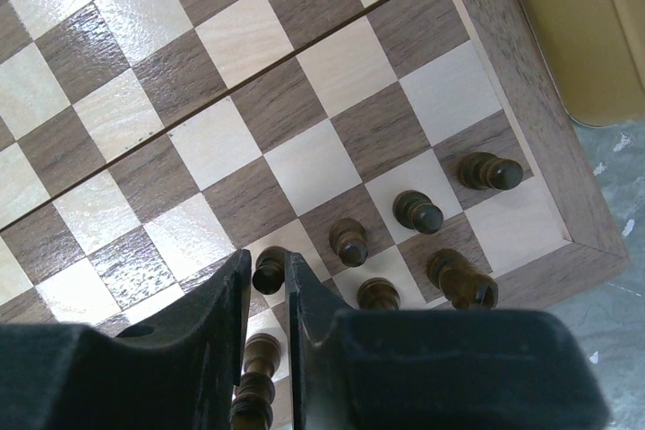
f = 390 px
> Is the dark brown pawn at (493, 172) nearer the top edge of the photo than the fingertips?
Yes.
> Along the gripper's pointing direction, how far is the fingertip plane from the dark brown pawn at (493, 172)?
It's 1.5 cm.
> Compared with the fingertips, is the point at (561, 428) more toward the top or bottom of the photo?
The point at (561, 428) is nearer the bottom of the photo than the fingertips.
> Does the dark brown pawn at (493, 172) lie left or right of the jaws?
Looks like right.
